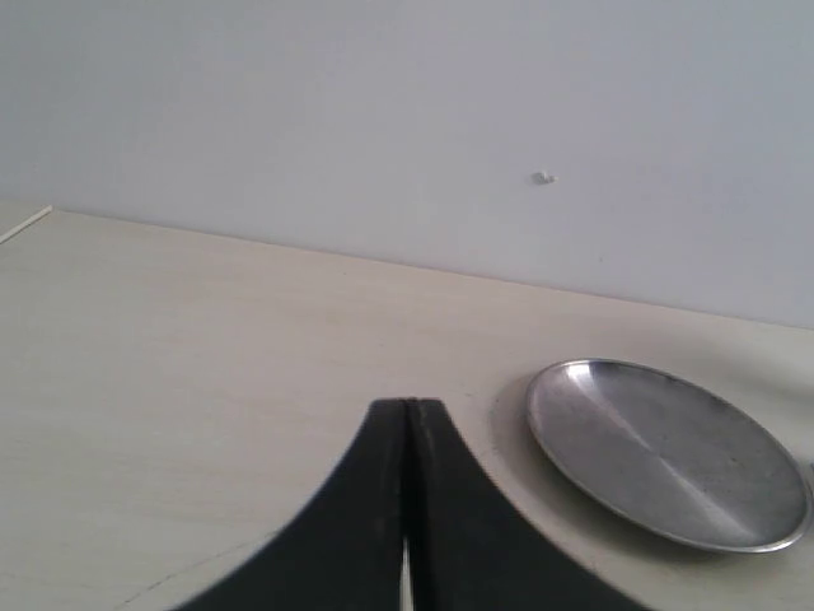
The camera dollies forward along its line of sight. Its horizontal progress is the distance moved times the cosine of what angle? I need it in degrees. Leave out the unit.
28
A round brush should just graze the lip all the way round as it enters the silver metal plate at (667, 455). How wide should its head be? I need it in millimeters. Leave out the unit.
182
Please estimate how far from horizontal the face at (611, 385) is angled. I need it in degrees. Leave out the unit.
18
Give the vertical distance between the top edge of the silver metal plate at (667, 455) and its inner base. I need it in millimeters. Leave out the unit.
15
